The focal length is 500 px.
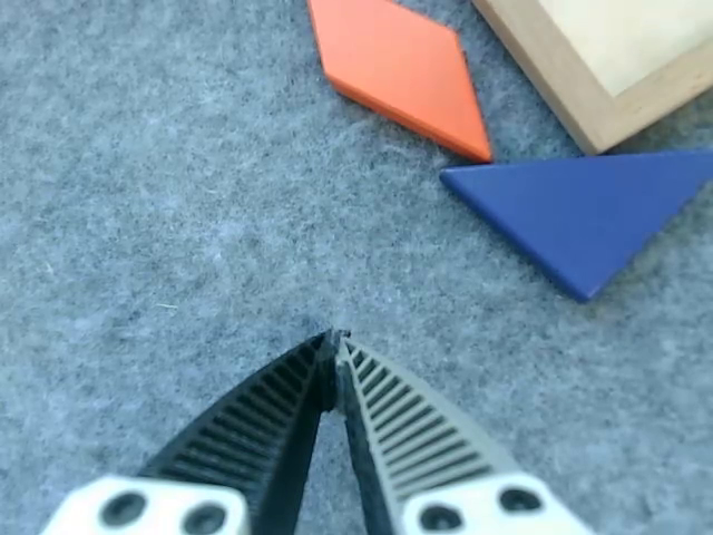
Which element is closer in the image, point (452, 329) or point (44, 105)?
point (452, 329)

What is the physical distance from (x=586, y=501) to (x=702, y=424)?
3.3 cm

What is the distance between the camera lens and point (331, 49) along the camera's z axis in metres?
0.134

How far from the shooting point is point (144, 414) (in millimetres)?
145

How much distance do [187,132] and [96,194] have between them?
0.112ft

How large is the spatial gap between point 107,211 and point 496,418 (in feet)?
0.411

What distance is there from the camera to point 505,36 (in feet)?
0.423

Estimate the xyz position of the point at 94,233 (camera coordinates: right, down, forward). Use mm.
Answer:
(-79, -10, 152)

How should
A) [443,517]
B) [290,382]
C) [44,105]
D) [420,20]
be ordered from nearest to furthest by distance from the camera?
[443,517] < [290,382] < [420,20] < [44,105]

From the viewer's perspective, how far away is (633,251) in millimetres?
117

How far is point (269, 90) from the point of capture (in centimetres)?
14.5

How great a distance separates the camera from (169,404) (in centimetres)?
14.3

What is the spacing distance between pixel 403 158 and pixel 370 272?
3.2 cm

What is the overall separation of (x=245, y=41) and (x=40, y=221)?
83 mm

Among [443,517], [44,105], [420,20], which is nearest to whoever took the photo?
[443,517]

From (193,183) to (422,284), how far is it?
7.3cm

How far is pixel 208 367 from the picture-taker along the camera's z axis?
142mm

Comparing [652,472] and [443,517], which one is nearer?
[443,517]

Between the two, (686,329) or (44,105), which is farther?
(44,105)

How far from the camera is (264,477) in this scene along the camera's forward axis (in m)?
0.083

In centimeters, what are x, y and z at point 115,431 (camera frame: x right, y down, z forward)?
(-7.0, 4.7, 14.6)

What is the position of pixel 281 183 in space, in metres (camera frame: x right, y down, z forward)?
(-0.021, -0.024, 0.143)

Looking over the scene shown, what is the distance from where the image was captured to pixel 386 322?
135 mm
